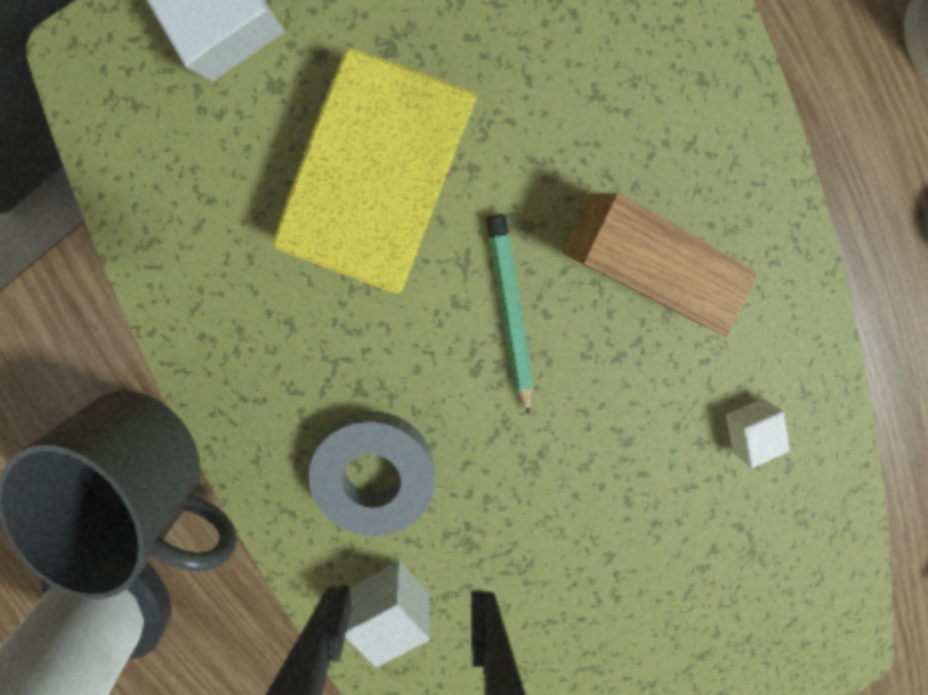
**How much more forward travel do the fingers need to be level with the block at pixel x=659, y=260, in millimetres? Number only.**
181

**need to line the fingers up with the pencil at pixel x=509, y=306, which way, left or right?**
right

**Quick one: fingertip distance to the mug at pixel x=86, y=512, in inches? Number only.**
11.6

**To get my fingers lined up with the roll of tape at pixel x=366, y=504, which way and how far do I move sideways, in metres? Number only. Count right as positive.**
-0.040

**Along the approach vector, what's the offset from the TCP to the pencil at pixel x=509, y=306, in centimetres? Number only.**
21.5

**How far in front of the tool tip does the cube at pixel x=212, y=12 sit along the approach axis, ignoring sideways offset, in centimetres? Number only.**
17.5

